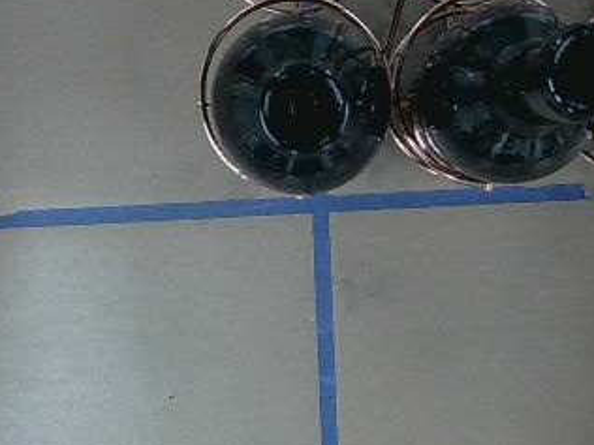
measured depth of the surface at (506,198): 49.6 centimeters
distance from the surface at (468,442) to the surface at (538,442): 4.1 centimeters
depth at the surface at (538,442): 50.8 centimeters
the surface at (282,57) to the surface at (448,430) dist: 27.6 centimeters
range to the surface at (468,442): 50.9 centimeters
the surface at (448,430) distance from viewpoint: 50.9 centimeters
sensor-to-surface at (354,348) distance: 50.6 centimeters
